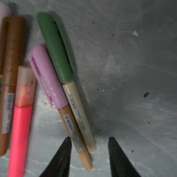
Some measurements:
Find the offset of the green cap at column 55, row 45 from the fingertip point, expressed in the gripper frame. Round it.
The fingertips will meet the green cap at column 55, row 45 after a gripper-frame move of 0.03m left, 0.08m up and 0.03m forward.
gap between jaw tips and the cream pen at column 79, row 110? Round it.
Straight-line range from the fingertips to the cream pen at column 79, row 110: 0.03m.
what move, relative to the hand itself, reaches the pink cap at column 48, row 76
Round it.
In the tool frame, the pink cap at column 48, row 76 is offset from the fingertips by 0.04m left, 0.05m up and 0.02m forward.
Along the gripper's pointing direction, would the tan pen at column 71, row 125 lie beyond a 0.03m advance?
no
